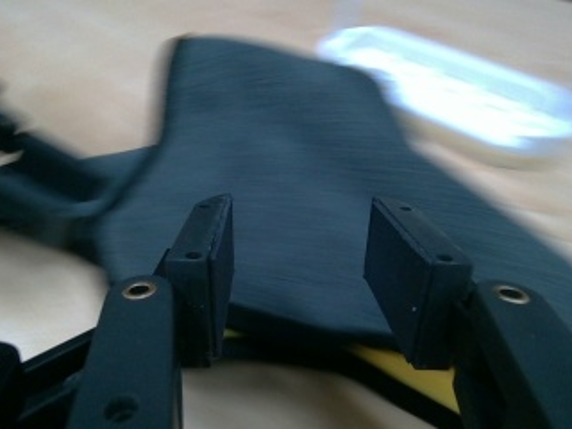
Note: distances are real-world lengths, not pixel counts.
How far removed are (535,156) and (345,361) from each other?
17.1cm

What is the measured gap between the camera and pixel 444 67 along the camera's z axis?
0.28 m

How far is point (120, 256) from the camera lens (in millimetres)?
173

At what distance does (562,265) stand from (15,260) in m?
0.26

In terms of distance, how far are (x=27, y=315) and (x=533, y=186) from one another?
0.27m

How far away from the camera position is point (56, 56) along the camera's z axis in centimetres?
30.1

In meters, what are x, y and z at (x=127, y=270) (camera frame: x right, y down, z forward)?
(-0.070, 0.025, 0.168)

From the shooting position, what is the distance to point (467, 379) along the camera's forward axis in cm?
7.0

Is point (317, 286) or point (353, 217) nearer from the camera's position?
point (317, 286)

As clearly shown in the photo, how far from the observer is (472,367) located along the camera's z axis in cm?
6.9

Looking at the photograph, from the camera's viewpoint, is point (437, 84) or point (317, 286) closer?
point (317, 286)

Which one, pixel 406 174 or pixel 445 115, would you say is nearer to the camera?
pixel 406 174

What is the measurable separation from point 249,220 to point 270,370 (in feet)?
0.23

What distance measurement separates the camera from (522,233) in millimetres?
201

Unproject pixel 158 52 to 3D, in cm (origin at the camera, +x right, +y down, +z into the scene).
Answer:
(-10.5, -13.2, 31.2)

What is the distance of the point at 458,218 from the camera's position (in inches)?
7.88

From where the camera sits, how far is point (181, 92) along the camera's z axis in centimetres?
24.7
